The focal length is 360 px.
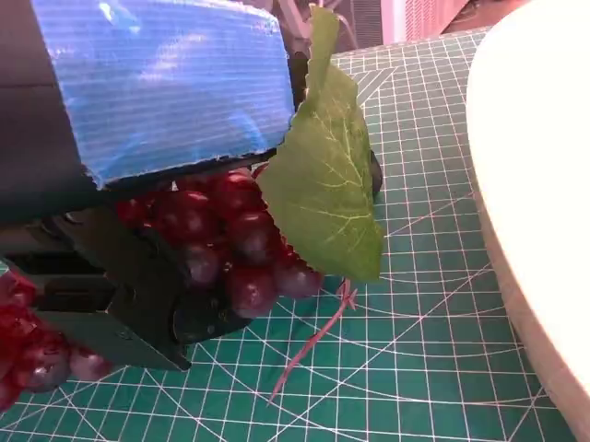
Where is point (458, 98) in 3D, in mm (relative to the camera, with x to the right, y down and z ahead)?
(102, -78, 223)

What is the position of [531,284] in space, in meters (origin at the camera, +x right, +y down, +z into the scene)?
(0.049, 0.013, 0.074)

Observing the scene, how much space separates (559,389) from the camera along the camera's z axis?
0.235 feet

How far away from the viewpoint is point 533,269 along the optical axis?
0.252ft

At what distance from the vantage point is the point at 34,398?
142mm

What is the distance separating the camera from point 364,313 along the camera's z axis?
0.443 ft

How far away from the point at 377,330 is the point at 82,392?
0.380ft

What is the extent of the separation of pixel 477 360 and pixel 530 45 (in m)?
0.14

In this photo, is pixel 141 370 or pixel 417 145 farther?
pixel 417 145

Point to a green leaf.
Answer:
(323, 176)

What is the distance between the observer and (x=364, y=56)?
0.30 meters

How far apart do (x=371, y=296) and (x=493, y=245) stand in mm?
59

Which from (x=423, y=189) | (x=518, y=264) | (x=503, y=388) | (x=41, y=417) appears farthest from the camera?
(x=423, y=189)

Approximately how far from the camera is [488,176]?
0.10 metres

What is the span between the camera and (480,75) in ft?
0.43

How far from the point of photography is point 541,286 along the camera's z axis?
0.241 ft

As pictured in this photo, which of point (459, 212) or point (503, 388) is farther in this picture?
point (459, 212)

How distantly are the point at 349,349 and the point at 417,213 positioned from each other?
72mm
